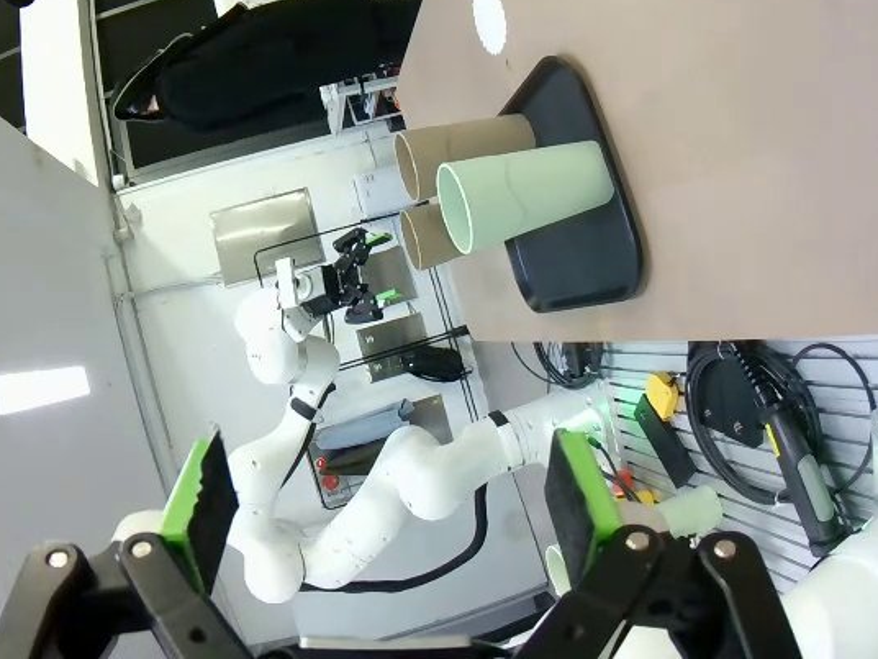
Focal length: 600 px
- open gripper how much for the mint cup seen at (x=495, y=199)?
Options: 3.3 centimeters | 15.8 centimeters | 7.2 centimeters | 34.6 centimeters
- 7.2 centimeters
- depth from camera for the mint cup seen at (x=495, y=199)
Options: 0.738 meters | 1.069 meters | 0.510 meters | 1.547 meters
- 0.510 meters
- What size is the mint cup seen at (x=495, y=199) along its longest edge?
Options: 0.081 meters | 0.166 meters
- 0.166 meters
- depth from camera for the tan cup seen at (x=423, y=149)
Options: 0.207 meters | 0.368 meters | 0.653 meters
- 0.653 meters
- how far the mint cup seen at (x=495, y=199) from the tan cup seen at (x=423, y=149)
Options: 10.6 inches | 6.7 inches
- 6.7 inches
